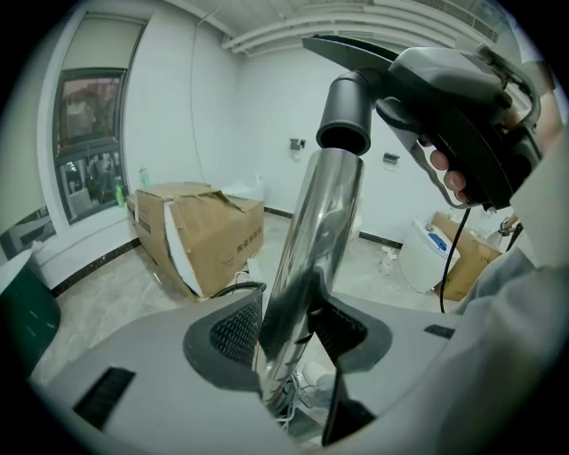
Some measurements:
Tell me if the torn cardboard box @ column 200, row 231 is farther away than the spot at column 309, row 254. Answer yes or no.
yes
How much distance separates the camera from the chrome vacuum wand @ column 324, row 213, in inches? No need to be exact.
About 3 in.
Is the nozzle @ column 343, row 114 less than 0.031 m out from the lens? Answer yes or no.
no
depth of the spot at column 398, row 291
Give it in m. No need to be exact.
0.92 m.
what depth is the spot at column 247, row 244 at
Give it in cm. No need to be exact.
Approximately 101 cm.
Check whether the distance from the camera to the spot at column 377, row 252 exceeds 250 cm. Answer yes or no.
no
